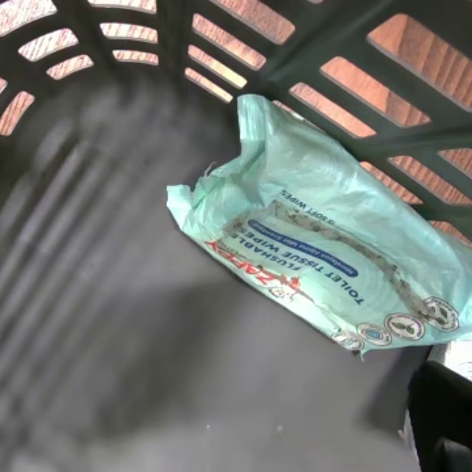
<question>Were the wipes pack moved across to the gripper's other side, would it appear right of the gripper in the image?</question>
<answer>no</answer>
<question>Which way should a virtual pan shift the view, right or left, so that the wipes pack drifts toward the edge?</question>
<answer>left</answer>
